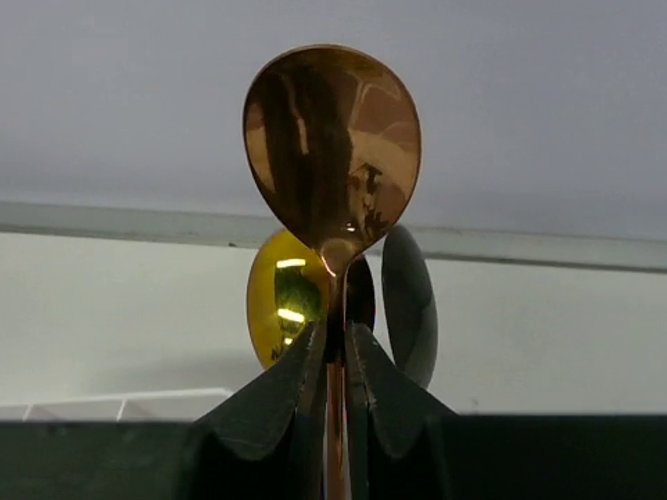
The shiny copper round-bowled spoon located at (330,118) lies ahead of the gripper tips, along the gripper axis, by 1.0 in.
